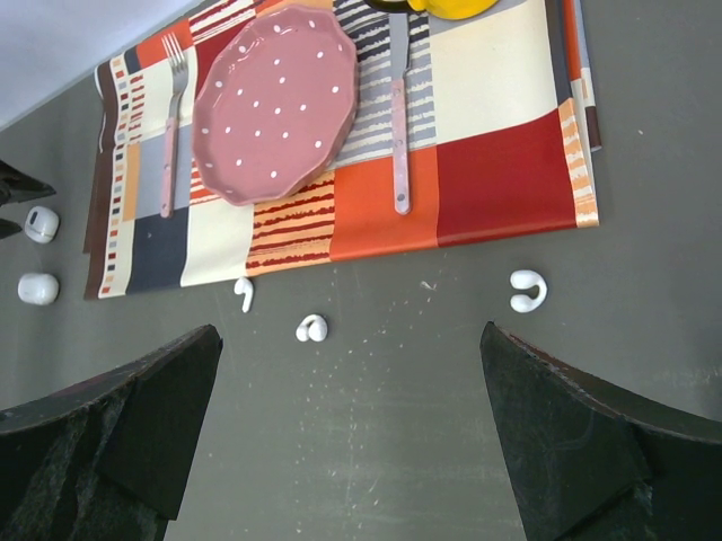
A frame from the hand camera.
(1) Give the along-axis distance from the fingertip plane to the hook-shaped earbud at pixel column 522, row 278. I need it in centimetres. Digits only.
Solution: 10
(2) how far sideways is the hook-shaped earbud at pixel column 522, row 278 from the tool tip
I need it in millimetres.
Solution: 110 to the right
